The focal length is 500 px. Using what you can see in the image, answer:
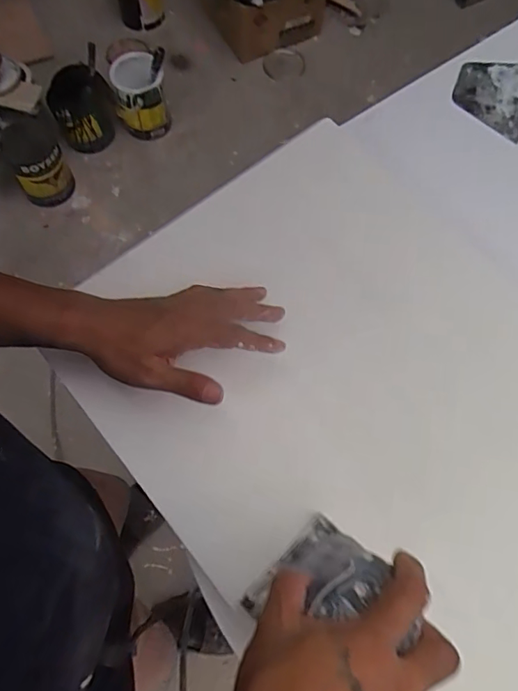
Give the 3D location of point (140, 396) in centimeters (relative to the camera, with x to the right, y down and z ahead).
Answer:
(-11.5, 4.9, 49.0)

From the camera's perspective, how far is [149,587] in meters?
1.286

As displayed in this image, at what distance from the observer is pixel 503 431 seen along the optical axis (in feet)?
1.609

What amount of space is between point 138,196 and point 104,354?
4.259ft

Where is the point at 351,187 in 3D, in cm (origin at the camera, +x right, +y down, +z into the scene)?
(10.4, -17.8, 56.8)

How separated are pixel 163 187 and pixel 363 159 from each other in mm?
1153

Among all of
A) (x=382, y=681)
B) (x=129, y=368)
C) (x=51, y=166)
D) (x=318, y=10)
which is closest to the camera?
(x=382, y=681)

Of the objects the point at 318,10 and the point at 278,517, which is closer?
the point at 278,517

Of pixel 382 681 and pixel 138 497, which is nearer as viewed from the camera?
pixel 382 681

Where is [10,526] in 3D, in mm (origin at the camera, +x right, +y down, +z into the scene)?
(-152, 111, 309)

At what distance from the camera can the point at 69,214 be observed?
158.6 centimetres

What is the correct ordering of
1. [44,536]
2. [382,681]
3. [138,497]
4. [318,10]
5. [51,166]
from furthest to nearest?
[318,10], [51,166], [138,497], [44,536], [382,681]

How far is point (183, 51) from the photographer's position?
1.726 meters

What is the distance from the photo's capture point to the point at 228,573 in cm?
42.8

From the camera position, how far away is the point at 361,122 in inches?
26.74

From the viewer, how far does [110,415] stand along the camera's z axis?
0.477 m

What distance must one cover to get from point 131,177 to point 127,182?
2.0 cm

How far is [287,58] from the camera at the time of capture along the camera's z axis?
1.787 metres

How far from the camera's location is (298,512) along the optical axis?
448mm

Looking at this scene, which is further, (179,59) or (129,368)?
(179,59)

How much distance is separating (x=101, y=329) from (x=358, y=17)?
1.876 metres

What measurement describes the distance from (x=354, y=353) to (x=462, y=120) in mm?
374

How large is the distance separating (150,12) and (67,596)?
6.154ft
